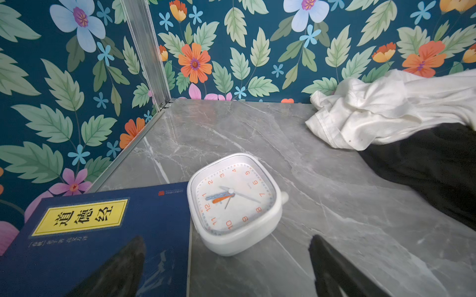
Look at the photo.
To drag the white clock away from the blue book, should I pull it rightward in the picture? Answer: Yes.
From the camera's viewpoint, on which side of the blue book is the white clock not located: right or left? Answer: Left.
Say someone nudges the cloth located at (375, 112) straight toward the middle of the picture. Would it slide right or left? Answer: Left.
